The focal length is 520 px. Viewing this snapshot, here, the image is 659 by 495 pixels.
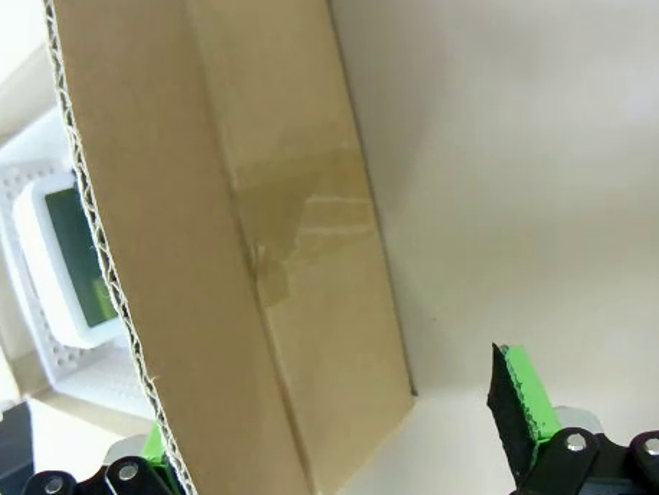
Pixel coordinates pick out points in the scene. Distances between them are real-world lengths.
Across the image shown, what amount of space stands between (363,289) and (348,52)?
0.127 meters

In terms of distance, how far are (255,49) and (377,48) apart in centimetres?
9.0

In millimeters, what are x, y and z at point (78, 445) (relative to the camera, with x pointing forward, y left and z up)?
(364, 199, -157)

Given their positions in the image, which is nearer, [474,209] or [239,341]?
[239,341]

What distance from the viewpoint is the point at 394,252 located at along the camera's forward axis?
288mm

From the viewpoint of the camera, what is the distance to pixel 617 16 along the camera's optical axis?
19.1cm

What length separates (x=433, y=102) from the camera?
9.93 inches

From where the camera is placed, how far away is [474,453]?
293 millimetres

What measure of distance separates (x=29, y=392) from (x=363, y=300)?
0.359m

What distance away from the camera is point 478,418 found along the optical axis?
0.936 feet

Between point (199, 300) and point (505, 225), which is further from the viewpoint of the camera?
point (505, 225)

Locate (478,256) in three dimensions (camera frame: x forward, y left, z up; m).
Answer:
(0.261, -0.076, -0.005)

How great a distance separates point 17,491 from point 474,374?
2537 mm

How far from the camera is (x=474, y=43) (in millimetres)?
232

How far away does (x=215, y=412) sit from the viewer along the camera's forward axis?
0.138 meters

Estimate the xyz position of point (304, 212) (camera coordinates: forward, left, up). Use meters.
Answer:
(0.213, 0.010, 0.014)

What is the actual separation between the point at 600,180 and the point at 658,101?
46 millimetres

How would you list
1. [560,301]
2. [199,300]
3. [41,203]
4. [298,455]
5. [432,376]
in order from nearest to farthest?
[199,300] < [298,455] < [560,301] < [432,376] < [41,203]

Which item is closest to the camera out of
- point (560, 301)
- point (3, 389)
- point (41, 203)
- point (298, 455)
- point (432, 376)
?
point (298, 455)

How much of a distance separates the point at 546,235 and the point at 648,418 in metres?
0.112

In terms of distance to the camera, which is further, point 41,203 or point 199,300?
point 41,203

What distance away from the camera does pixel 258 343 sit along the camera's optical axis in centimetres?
17.5

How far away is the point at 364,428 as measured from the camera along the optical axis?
23.2 cm
